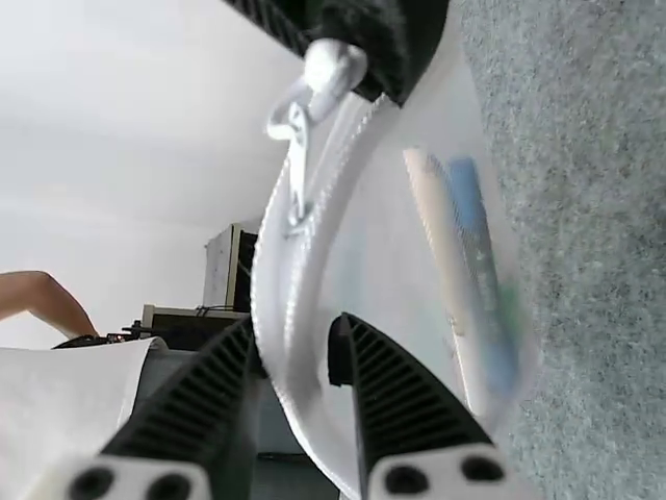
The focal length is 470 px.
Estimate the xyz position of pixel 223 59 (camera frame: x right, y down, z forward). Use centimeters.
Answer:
(-24.7, -46.4, 119.2)

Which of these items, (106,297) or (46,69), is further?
(106,297)

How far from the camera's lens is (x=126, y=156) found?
144.3 cm

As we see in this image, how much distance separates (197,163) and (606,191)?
4.470 feet

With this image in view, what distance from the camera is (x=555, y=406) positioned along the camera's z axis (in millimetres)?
300

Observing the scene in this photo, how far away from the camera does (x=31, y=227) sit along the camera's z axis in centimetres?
159.5

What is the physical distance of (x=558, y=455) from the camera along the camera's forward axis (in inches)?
11.54

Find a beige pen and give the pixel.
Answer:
[443,240]

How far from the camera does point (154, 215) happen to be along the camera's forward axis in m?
1.637

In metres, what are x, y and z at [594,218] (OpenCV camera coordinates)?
(0.158, -0.015, 0.274)

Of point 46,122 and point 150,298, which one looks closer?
point 46,122

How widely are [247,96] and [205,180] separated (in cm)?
36.7

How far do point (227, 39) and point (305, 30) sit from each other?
1149 mm

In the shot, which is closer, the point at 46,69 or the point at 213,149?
the point at 46,69

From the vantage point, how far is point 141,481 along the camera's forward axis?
7.1cm

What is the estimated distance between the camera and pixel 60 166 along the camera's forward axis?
144.7cm

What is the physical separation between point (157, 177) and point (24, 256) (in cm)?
56.5

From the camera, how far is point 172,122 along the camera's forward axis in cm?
135.8
